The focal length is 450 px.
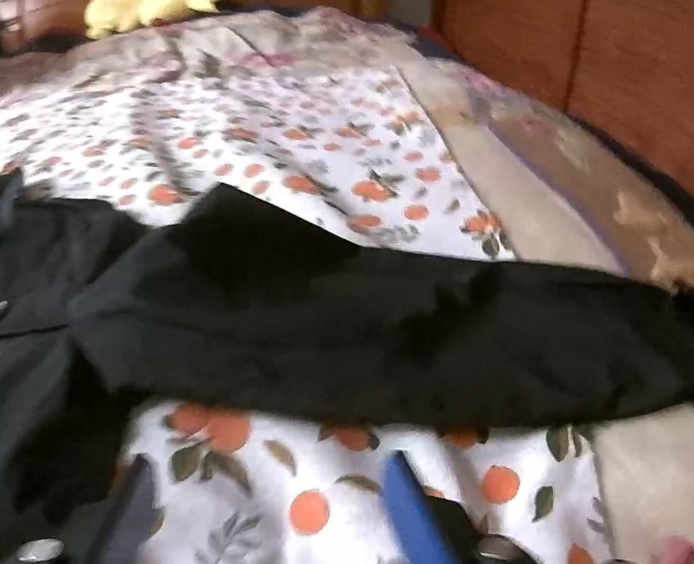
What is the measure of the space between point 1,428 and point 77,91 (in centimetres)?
93.0

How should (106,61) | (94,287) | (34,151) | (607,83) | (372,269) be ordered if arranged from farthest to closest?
(106,61), (607,83), (34,151), (372,269), (94,287)

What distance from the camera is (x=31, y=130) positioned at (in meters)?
0.622

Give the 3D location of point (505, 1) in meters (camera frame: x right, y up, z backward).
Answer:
(0.406, 0.683, -0.893)

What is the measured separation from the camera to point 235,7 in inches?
47.73

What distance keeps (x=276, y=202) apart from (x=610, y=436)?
1.047 feet

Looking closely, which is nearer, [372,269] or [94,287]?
[94,287]

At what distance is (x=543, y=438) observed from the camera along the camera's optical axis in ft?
0.696

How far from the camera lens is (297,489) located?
0.195m

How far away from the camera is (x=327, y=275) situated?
280mm

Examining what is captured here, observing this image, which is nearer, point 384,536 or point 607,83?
point 384,536

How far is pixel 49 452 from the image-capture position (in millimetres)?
172

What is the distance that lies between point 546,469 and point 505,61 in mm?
1014

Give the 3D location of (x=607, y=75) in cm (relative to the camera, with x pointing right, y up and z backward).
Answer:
(44.8, 35.6, -60.9)

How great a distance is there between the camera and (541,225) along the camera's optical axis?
1.151 ft

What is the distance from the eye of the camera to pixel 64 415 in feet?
0.619

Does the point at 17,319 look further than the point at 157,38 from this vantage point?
No

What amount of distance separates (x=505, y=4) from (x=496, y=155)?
0.744 meters

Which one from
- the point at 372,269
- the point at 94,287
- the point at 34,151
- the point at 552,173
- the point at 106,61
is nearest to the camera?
the point at 94,287

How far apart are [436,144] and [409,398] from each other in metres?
0.332

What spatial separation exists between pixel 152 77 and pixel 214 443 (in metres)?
0.935

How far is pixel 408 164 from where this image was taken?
0.454 meters

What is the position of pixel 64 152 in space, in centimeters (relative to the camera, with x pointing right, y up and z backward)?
(-38.0, 19.6, -52.3)
